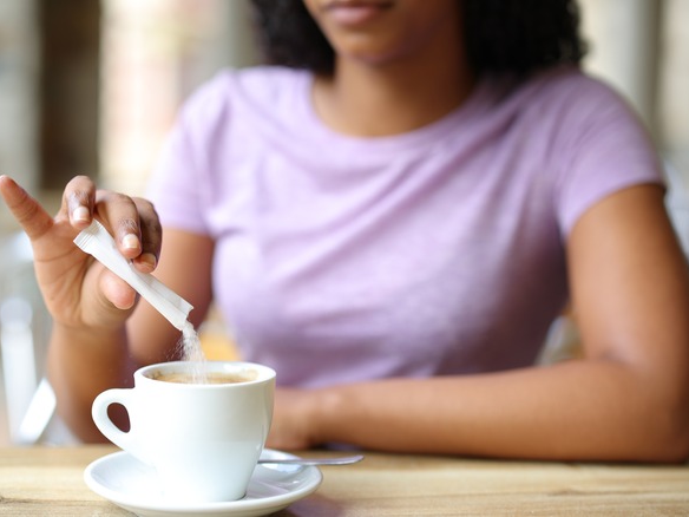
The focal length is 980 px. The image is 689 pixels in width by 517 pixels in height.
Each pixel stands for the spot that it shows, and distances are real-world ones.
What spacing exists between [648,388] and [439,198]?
412 mm

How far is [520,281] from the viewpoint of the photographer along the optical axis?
129 centimetres

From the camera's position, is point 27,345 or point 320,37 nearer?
point 320,37

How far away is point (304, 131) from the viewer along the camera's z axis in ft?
4.58

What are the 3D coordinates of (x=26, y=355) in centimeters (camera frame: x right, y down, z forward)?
(-80, 25, 244)

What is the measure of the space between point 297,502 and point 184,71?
6637 mm

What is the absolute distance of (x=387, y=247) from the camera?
1308 millimetres

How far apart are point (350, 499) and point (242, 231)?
62 cm

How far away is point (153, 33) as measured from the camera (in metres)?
6.95

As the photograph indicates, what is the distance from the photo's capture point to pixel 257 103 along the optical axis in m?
1.46

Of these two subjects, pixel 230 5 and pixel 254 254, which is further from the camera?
pixel 230 5

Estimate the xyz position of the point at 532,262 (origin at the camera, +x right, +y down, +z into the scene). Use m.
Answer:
(0.25, 0.01, 1.30)

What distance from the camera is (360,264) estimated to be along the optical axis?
1.31m

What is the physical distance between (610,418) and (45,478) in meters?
0.54

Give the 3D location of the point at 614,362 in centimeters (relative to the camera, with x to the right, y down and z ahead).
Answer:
(28, 11, 103)

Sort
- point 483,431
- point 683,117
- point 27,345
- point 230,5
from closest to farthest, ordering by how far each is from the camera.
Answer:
point 483,431 → point 27,345 → point 230,5 → point 683,117

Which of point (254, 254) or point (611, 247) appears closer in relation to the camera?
point (611, 247)

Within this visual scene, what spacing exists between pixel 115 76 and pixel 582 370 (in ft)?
20.6

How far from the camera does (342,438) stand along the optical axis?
100cm

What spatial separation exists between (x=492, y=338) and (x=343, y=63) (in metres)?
0.44

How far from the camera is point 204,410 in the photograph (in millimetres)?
706

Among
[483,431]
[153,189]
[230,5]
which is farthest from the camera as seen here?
[230,5]

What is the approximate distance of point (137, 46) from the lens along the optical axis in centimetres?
693
